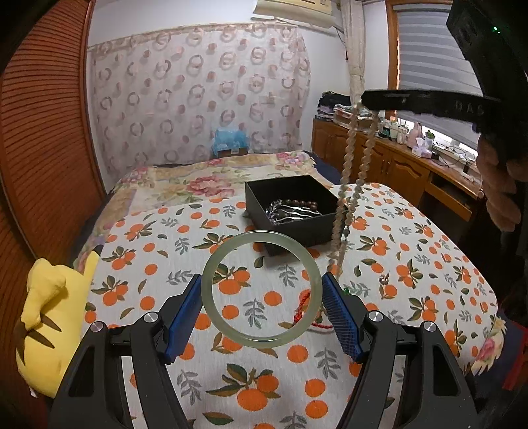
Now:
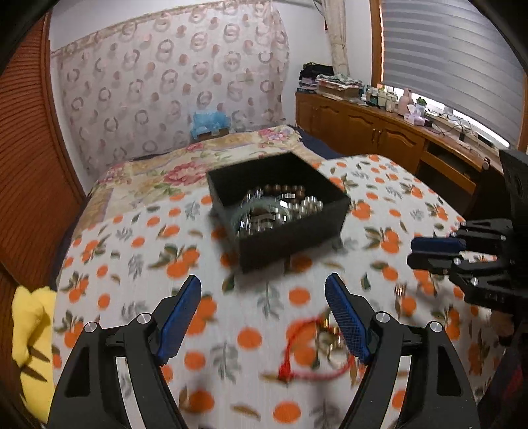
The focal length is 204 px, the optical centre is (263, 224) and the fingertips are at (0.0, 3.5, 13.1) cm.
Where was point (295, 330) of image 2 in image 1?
[306, 295]
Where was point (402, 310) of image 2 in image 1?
[385, 293]
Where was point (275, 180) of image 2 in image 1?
[296, 195]
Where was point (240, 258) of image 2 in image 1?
[267, 246]
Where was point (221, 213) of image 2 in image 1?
[255, 213]
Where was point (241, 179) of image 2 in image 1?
[271, 191]
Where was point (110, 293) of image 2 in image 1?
[157, 264]
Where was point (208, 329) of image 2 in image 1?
[242, 291]
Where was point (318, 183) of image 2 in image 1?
[328, 200]
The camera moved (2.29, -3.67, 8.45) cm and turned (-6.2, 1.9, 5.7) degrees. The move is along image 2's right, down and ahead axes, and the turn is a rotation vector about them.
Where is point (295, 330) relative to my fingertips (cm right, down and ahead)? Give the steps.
In image 1: (306, 295)
Lens distortion: too large to triangulate
Depth ≈ 16.0 cm
Right of the camera ≈ 2.8 cm
Down from the camera ≈ 9.3 cm
Offset = (right, down, depth) - fingertips = (2.8, 9.3, 16.0) - (0.0, 3.5, 13.1) = (2.8, 5.8, 2.9) cm
Between the fingers? no
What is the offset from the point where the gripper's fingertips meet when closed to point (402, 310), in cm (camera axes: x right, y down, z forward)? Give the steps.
In image 1: (385, 293)
Lens distortion: too large to triangulate
Depth ≈ 16.0 cm
Right of the camera ≈ 14.2 cm
Down from the camera ≈ 8.8 cm
Offset = (right, down, depth) - fingertips = (14.2, 8.8, 16.0) - (0.0, 3.5, 13.1) = (14.2, 5.3, 2.9) cm
Between the fingers? no
